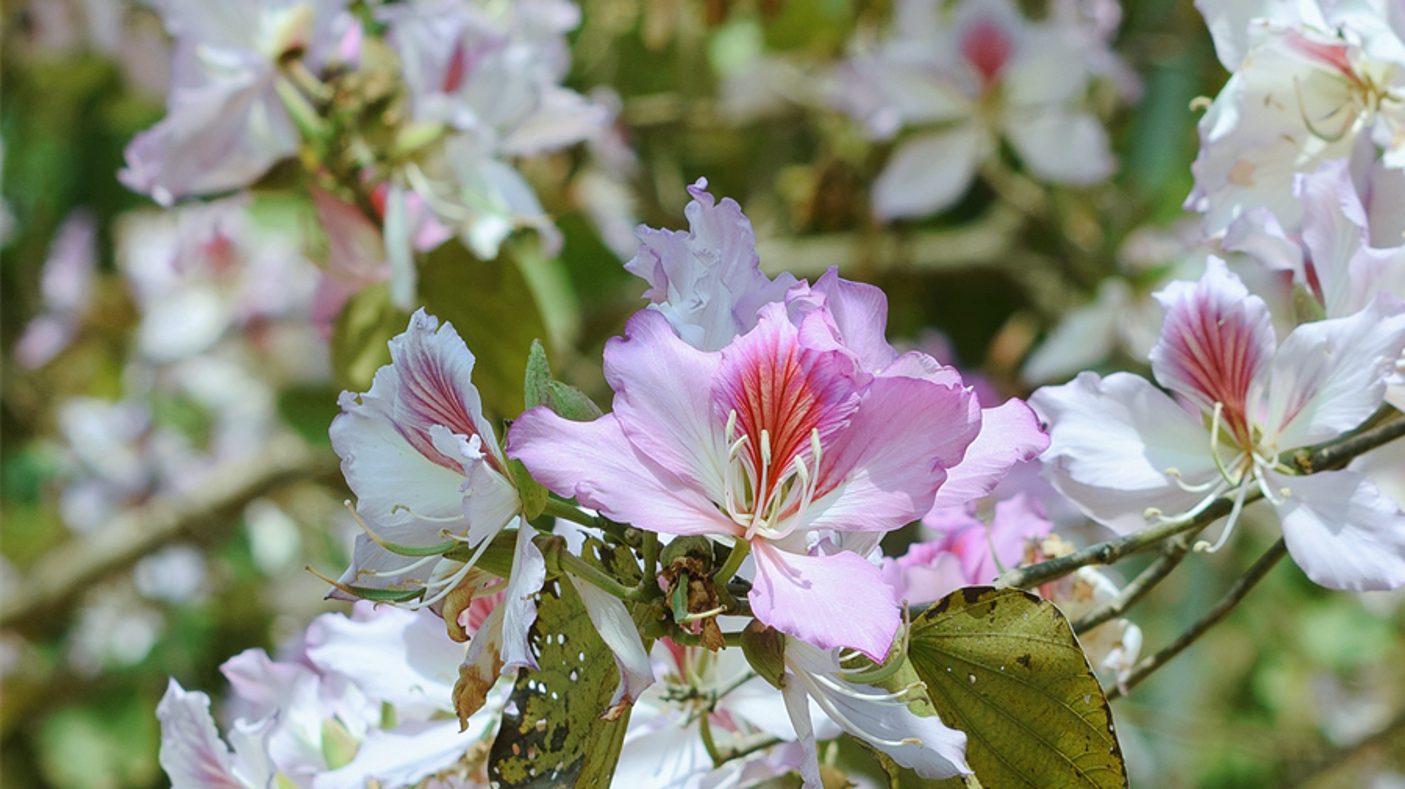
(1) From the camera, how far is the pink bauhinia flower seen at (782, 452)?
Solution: About 55.2 centimeters from the camera.
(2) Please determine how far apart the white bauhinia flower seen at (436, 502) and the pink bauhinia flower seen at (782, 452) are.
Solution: Best guess: 6.8 centimeters.
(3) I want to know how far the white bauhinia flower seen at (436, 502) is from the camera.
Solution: Estimated at 57.1 centimeters.
